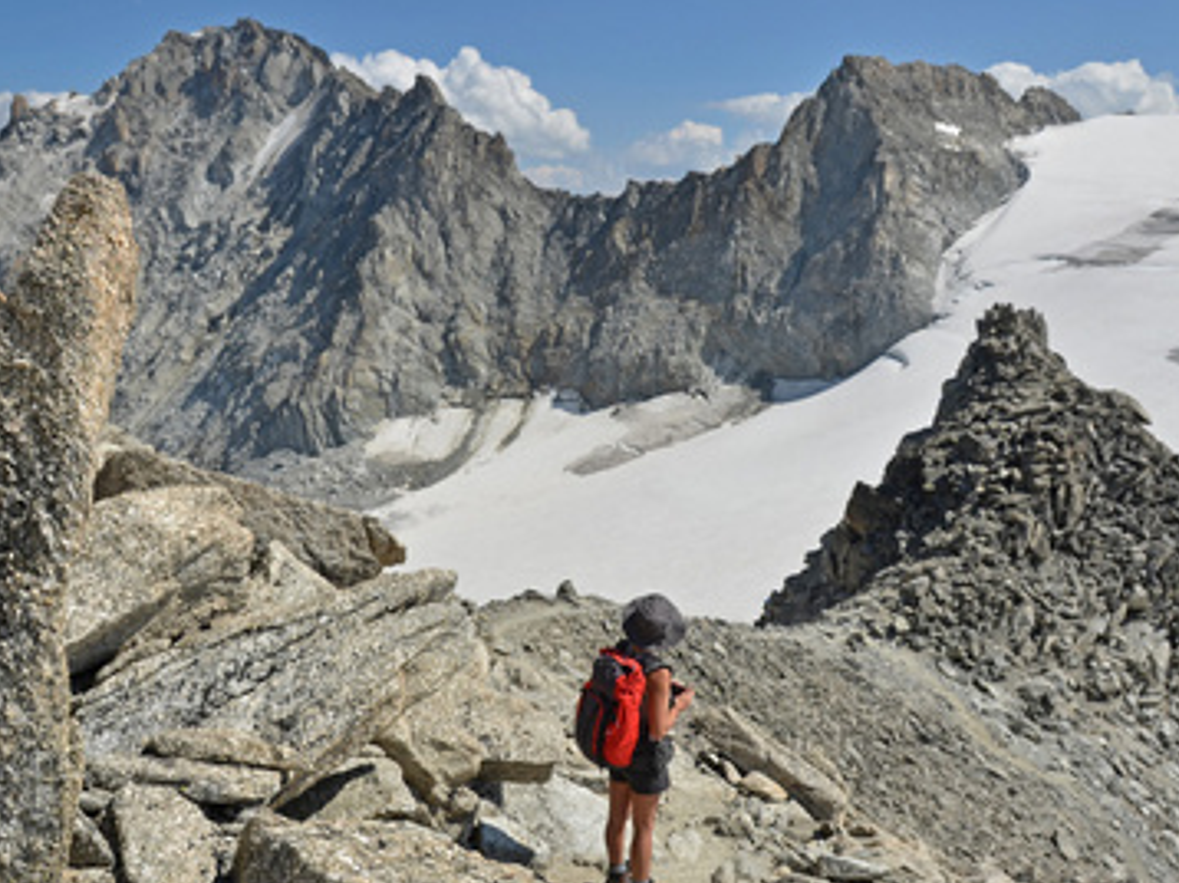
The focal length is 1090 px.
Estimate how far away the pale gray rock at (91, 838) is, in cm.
578.5
